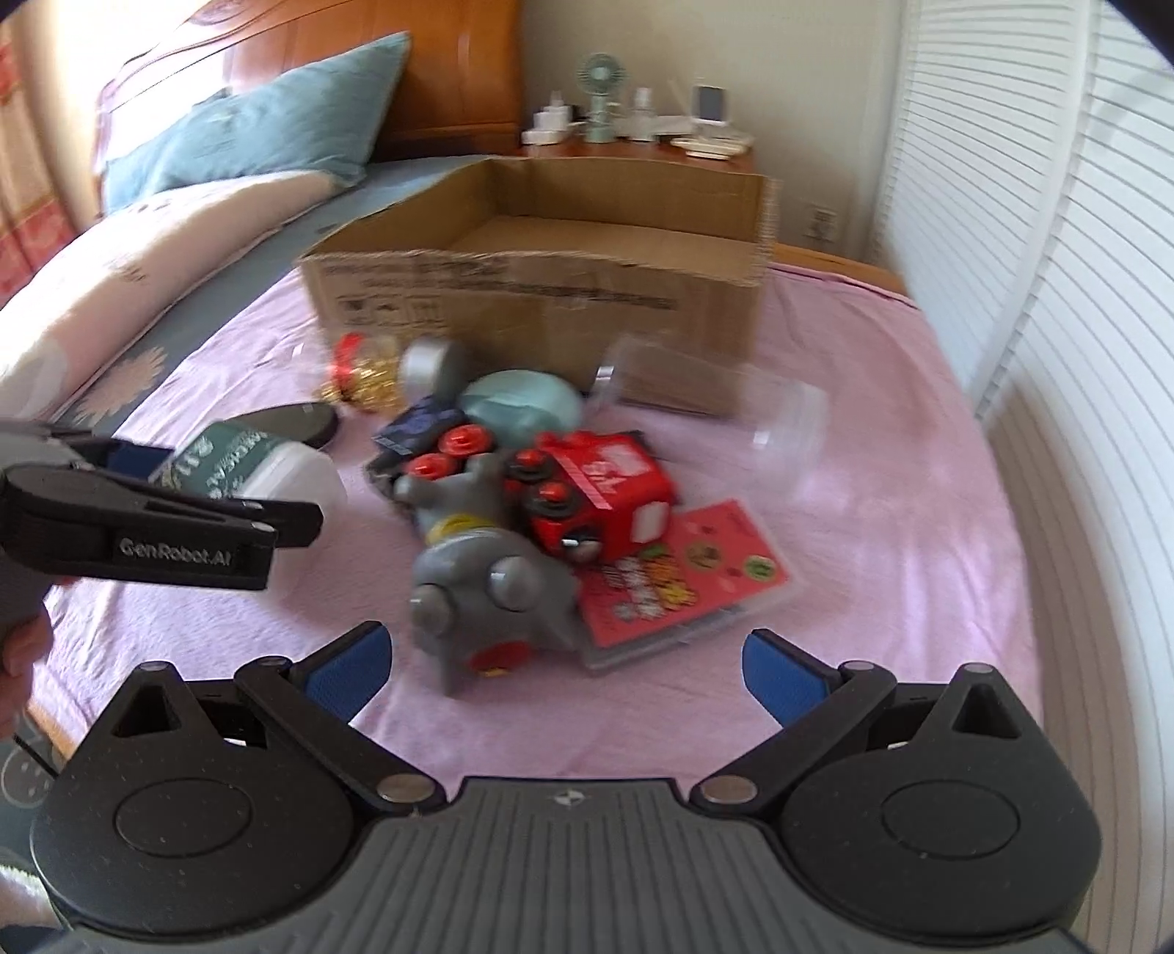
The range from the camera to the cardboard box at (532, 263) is 22.5 cm.
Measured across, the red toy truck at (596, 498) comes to 5.1 cm.
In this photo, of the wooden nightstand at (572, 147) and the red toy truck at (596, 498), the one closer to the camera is the red toy truck.
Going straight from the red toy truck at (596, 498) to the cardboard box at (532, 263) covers 11.6 cm.
